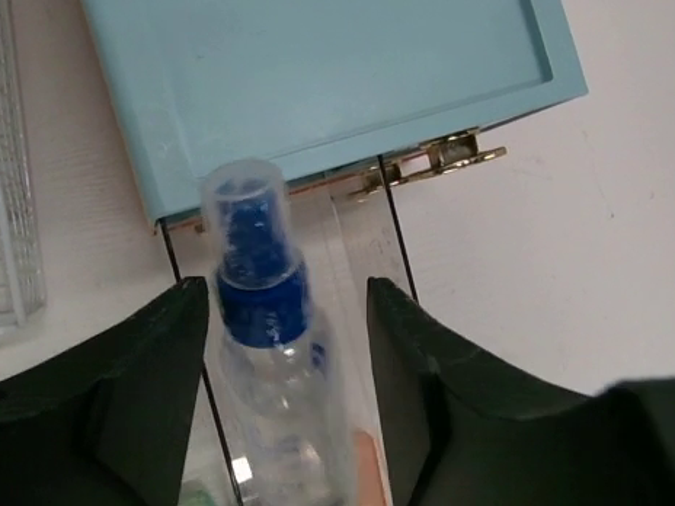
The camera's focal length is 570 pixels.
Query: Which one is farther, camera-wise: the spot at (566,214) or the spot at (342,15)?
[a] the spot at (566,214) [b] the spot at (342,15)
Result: a
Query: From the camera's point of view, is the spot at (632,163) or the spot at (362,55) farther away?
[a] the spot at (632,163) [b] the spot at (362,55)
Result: a
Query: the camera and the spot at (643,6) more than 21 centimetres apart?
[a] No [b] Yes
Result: b
